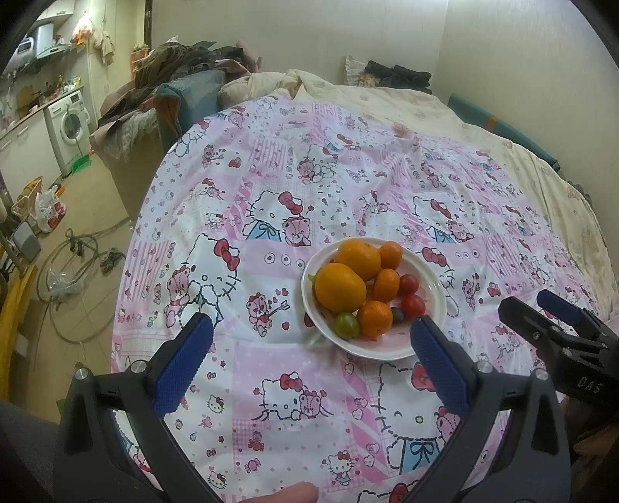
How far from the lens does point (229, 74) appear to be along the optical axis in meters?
0.703

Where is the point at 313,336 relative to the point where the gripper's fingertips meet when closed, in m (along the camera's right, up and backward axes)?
(0.004, -0.067, -0.133)

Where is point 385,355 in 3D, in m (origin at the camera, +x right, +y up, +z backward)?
(0.081, -0.116, -0.233)

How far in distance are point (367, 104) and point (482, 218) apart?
0.867 meters

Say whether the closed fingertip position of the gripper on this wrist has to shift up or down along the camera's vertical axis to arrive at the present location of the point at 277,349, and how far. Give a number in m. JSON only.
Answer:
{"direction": "down", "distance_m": 0.077}

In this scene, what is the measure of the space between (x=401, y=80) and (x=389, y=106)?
0.433 metres

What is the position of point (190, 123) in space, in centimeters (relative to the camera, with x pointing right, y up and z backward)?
(-25.8, 26.9, -41.3)

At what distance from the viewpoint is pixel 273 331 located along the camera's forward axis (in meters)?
0.258

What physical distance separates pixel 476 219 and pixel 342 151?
360 millimetres

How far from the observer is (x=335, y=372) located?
0.236 metres

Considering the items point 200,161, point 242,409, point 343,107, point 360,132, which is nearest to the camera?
point 242,409

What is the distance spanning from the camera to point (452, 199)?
0.484 metres

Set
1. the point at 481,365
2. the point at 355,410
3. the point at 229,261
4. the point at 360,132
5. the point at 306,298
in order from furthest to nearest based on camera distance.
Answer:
the point at 360,132 > the point at 229,261 > the point at 306,298 > the point at 355,410 > the point at 481,365

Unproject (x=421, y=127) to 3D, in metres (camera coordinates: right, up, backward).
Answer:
(0.492, 0.540, -0.888)

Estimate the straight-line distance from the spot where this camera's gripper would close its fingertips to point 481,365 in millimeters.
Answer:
92

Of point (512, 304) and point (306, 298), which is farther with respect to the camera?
point (306, 298)

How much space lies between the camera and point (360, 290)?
0.872ft

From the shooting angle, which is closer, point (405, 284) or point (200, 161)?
point (405, 284)

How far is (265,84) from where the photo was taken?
760 mm

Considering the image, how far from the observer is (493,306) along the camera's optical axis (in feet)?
1.017

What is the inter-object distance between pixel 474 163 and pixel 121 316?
1.047 metres

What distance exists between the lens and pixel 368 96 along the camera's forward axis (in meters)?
1.087

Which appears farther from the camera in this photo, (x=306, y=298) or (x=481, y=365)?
(x=306, y=298)

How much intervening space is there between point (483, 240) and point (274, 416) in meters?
0.459

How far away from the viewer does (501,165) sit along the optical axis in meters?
0.708

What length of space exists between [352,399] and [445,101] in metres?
1.807

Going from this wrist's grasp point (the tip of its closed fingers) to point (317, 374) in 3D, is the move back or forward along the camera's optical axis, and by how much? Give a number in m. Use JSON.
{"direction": "forward", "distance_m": 0.102}
